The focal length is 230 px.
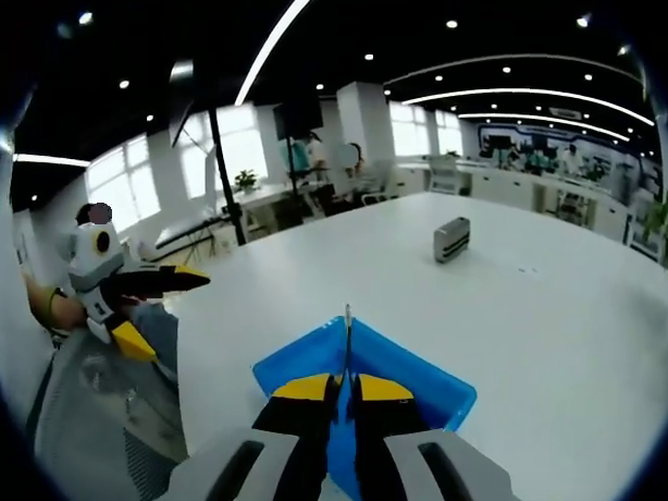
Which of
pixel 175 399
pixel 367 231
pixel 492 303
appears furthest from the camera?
pixel 367 231

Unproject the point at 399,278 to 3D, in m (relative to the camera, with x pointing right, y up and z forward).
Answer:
(0.116, -0.049, 0.395)

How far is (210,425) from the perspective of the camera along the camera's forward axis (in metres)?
0.17

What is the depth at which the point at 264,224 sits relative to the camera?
10.306ft

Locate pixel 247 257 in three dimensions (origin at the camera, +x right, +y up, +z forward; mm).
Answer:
(-240, -18, 609)

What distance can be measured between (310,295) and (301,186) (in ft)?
6.25

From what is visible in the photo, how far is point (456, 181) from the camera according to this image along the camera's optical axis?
94.20 inches

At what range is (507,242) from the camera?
453mm

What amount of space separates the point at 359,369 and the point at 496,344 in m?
0.17

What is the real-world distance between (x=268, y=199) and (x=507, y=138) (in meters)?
4.73

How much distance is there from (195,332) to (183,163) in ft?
13.30

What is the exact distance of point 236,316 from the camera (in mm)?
357

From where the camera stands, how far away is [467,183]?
7.791 ft

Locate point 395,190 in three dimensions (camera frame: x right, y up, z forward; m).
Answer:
(0.936, 0.935, 3.371)

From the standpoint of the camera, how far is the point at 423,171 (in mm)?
2788

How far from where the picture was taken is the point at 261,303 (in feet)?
1.27

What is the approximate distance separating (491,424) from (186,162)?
14.502 feet

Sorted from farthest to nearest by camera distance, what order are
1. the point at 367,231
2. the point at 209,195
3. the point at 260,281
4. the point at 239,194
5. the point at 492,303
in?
the point at 239,194 > the point at 209,195 > the point at 367,231 > the point at 260,281 > the point at 492,303

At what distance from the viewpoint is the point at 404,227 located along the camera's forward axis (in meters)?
0.64

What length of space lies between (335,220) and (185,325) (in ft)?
1.95

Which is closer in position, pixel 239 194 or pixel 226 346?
pixel 226 346

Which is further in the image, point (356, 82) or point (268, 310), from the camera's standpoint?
point (356, 82)

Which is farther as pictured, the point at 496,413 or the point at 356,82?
the point at 356,82
